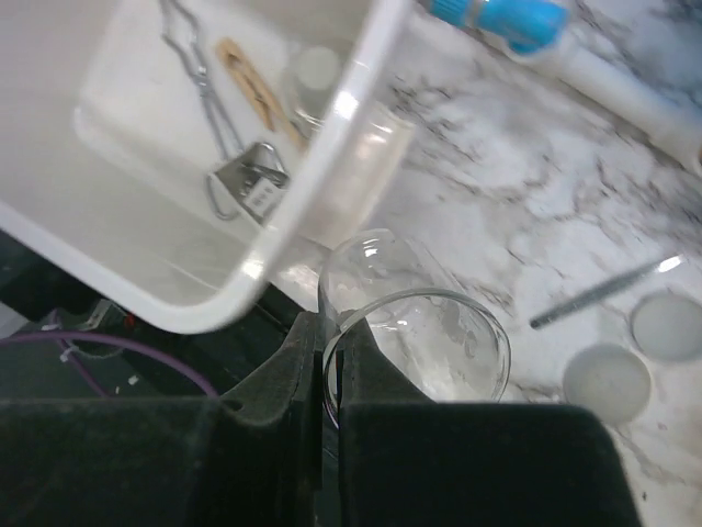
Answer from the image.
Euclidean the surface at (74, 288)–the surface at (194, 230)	11 cm.
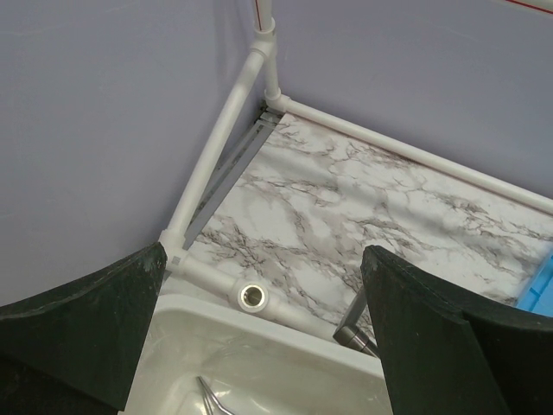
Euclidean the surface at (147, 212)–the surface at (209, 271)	12 cm.
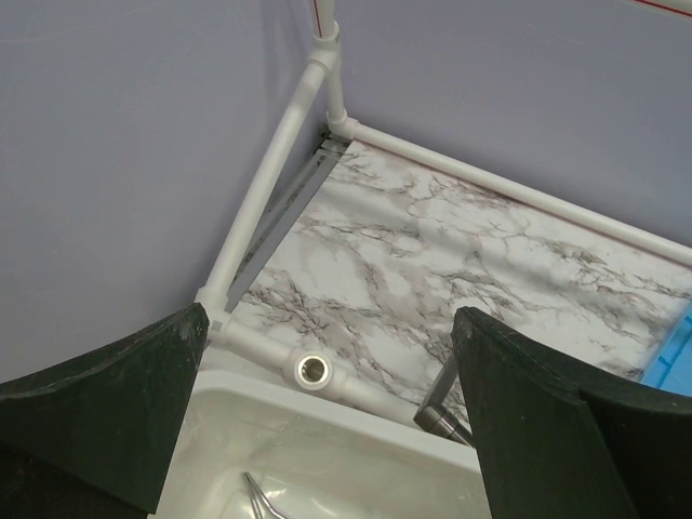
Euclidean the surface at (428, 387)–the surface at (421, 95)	42 cm.
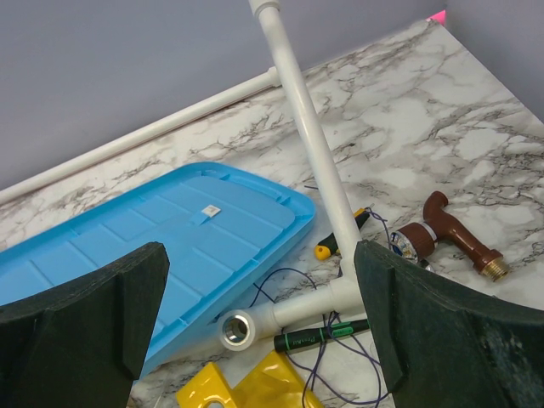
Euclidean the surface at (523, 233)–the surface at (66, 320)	39 cm.
